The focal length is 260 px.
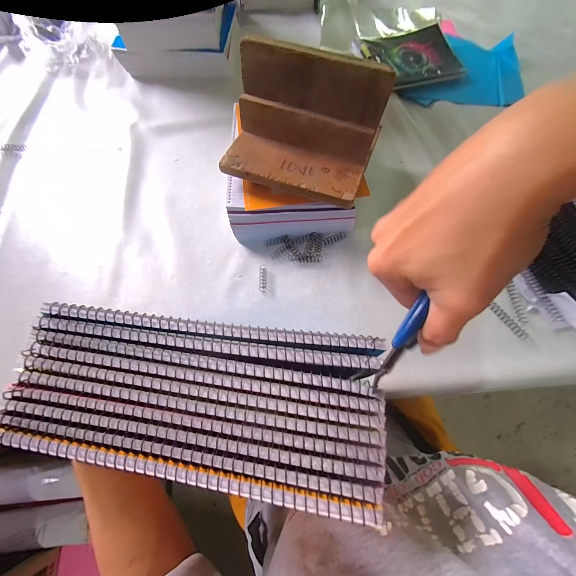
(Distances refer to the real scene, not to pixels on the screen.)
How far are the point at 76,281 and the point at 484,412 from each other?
134.0 cm

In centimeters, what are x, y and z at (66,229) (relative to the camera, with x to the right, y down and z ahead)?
(-38.4, -10.2, 45.0)

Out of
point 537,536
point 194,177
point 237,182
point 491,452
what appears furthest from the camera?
point 491,452

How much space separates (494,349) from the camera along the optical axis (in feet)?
1.20

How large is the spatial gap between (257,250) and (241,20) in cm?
66.6

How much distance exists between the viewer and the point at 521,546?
160mm

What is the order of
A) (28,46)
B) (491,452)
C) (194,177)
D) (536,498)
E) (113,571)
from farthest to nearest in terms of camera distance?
(491,452), (28,46), (194,177), (113,571), (536,498)

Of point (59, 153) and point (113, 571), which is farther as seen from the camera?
point (59, 153)

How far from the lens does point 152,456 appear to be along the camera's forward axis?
157mm

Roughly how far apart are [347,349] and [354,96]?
0.33 metres

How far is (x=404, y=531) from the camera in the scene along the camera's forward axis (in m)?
0.18

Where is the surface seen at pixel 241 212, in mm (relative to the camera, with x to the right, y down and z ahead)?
(-71, -116, 398)

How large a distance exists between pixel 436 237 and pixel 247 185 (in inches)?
13.80

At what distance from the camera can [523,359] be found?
363 millimetres

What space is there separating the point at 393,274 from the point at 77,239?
51.9cm

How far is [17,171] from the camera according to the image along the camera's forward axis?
19.30 inches

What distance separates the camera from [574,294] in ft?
1.16

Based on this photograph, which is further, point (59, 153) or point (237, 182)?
point (59, 153)

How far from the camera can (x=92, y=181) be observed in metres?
0.49

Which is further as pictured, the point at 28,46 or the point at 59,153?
the point at 28,46

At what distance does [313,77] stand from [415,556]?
0.48m

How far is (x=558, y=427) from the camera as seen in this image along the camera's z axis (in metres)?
1.01

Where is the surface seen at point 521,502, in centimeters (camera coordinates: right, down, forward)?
(15.5, 14.2, 17.2)
